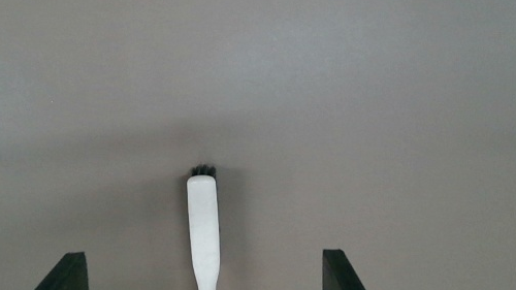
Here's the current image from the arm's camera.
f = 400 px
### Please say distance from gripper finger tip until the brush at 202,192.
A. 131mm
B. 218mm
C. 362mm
C.

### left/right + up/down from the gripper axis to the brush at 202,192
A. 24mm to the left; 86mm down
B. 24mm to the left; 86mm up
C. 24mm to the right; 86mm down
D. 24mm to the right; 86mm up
A.

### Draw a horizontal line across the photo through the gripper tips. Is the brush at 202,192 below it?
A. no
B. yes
A.

